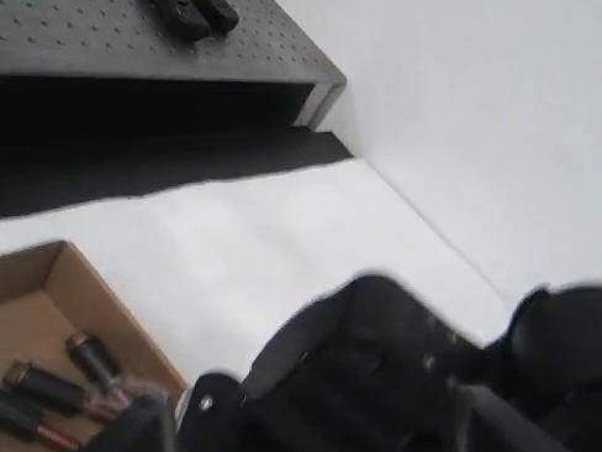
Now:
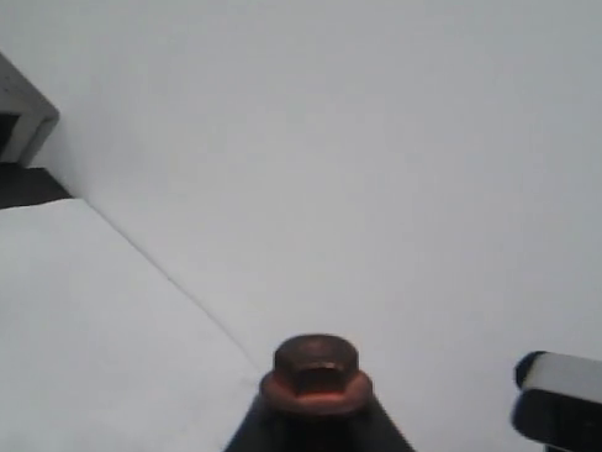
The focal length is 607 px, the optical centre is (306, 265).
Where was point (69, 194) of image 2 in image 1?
[352, 154]
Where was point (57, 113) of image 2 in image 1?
[345, 79]
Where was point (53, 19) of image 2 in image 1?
out of view
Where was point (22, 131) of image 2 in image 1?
[315, 97]
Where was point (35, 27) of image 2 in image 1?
out of view
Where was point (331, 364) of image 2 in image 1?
moved
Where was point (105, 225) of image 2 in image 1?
[380, 185]
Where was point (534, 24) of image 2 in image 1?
out of view
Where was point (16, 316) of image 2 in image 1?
[317, 266]
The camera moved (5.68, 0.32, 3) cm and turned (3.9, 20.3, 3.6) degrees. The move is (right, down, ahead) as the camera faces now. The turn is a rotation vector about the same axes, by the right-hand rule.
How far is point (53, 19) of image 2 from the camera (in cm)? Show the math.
In image 1: out of view, so can't triangulate
Estimated depth ≈ 71.9 cm
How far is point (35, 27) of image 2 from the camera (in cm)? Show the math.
In image 1: out of view, so can't triangulate
Estimated depth ≈ 72.9 cm
